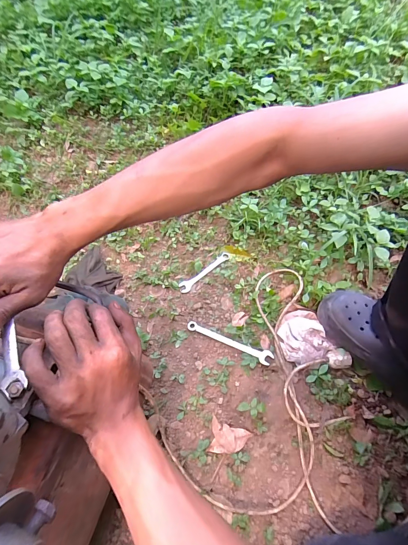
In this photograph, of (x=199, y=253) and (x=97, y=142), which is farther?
(x=97, y=142)

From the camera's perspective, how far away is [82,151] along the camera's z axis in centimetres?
87.2

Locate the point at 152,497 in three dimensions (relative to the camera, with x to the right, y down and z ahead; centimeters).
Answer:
(-4.0, 17.2, 22.3)

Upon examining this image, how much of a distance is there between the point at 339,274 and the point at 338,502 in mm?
425

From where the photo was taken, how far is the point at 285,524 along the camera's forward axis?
47.7 cm

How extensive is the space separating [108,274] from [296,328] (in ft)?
1.44

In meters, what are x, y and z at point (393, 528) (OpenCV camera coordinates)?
(0.296, 0.399, 0.455)

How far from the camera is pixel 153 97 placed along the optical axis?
0.91 metres

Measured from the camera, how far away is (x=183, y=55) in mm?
961

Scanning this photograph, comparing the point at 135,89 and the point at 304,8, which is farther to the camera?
the point at 304,8

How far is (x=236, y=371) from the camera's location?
23.33 inches

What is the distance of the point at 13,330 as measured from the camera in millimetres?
271

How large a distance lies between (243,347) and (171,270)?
0.25 metres

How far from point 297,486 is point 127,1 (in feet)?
4.99

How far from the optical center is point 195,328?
0.63 metres

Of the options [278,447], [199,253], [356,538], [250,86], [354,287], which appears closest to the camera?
[356,538]

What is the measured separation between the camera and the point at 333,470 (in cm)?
51.1

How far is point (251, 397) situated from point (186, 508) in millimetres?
369

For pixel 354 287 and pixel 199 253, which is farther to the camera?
pixel 199 253

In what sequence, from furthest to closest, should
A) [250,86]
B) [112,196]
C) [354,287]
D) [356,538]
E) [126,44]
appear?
[126,44] > [250,86] > [354,287] > [356,538] > [112,196]

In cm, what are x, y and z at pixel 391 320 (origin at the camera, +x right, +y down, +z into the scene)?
(30.8, 7.9, 47.9)

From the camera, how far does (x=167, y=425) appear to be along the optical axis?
0.55 metres

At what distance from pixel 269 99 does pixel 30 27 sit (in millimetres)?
925
